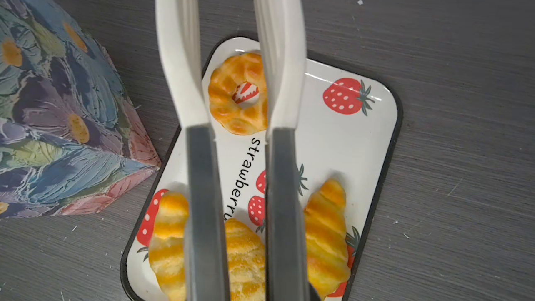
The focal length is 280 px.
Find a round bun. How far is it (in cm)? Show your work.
Location: (243, 68)
Opposite edges: (234, 56), (241, 134)
Apparent span = √((241 - 234)² + (134 - 56)²) = 78 px
True span ≈ 10.1 cm
Distance = focal length × true span / apparent span = 280 × 10.1 / 78 = 36.3 cm
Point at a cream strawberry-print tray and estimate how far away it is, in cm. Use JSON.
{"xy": [348, 127], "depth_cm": 36.5}
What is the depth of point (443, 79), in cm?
36.3
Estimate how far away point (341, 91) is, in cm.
37.5
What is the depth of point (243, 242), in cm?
32.1
